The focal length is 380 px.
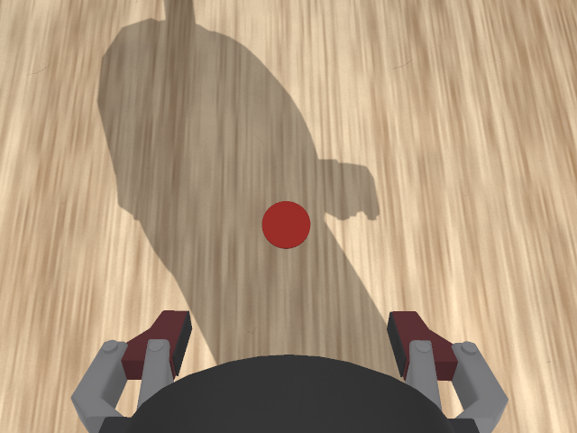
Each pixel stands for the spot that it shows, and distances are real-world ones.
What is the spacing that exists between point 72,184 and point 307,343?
0.494 ft

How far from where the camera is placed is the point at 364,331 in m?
0.19

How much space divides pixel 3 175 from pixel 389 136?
21.4 cm

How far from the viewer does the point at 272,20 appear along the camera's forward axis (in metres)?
0.24

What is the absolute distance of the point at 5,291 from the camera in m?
0.19

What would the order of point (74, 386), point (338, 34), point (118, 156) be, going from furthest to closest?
point (338, 34)
point (118, 156)
point (74, 386)

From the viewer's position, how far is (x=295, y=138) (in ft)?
0.70

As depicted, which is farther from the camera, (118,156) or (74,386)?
(118,156)

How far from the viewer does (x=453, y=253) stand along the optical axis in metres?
0.20

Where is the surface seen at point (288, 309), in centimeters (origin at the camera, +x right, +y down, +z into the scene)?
(0.0, 4.6, 19.0)

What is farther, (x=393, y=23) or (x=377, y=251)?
(x=393, y=23)

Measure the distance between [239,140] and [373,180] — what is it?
0.08 m

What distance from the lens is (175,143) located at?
214 millimetres

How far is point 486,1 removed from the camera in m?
0.24

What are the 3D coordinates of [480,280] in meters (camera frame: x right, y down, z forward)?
(0.097, 0.032, 0.194)

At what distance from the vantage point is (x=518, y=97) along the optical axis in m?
0.22

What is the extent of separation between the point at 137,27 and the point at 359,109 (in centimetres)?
14.4
